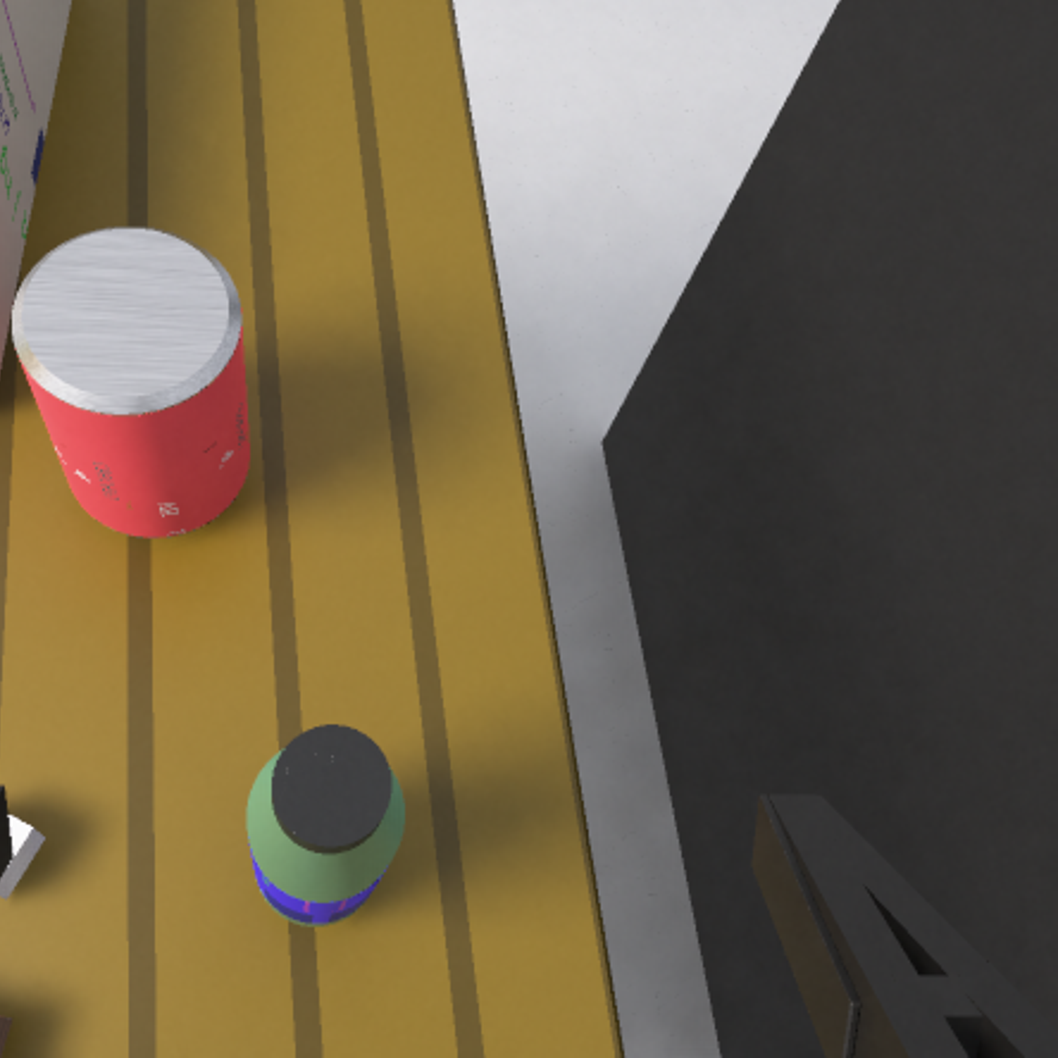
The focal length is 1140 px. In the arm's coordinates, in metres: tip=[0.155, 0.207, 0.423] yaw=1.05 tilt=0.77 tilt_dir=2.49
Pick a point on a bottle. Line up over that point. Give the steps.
Bottle: pixel (327, 820)
Going straight down, the gripper lands at: (309, 978)
Error right in the image ≈ 0.000 m
Error up in the image ≈ 0.031 m
Image right, in the arm's axes = (cos(yaw), sin(yaw)) = (cos(1.05), sin(1.05)) = (0.498, 0.867)
Image up, in the arm's axes = (-sin(yaw), cos(yaw)) = (-0.867, 0.498)
Move = error right * image right + error up * image up = 0.000 * (0.498, 0.867) + 0.031 * (-0.867, 0.498) = (-0.027, 0.015) m
Goal = tip + move = (0.155, 0.207) + (-0.027, 0.015) = (0.128, 0.222) m
Distance to move = sqrt((-0.027)^2 + 0.015^2) = 0.031 m
Lined up already (within 0.02 m)? 0.031 >= 0.02, so no
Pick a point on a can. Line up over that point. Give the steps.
Can: pixel (139, 377)
Going straight down, the gripper lands at: (309, 978)
Error right in the image ≈ -0.067 m
Error up in the image ≈ 0.171 m
Image right, in the arm's axes = (cos(yaw), sin(yaw)) = (cos(1.05), sin(1.05)) = (0.498, 0.867)
Image up, in the arm's axes = (-sin(yaw), cos(yaw)) = (-0.867, 0.498)
Move = error right * image right + error up * image up = -0.067 * (0.498, 0.867) + 0.171 * (-0.867, 0.498) = (-0.182, 0.027) m
Goal = tip + move = (0.155, 0.207) + (-0.182, 0.027) = (-0.027, 0.234) m
Distance to move = sqrt((-0.182)^2 + 0.027^2) = 0.184 m
Lined up already (within 0.02 m)? 0.184 >= 0.02, so no
